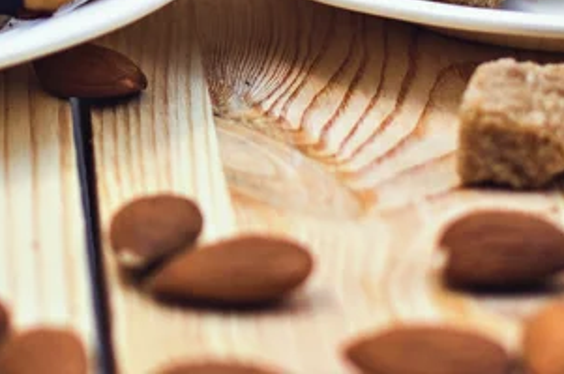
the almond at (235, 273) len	0.022 m
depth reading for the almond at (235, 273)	0.377 m
